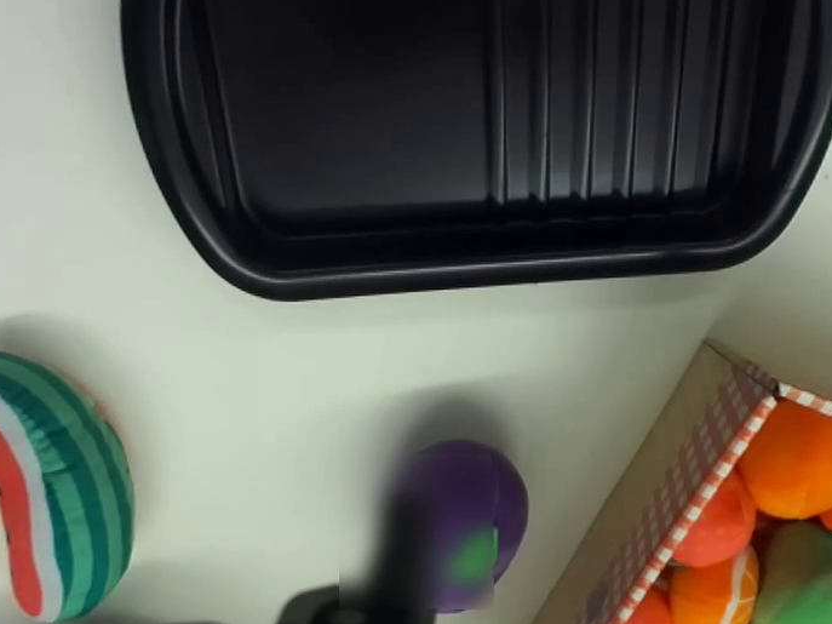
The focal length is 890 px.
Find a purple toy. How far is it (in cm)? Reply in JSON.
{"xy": [460, 477], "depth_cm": 36.5}
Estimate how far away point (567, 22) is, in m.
0.34
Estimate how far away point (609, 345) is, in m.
0.41
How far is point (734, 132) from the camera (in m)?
0.36
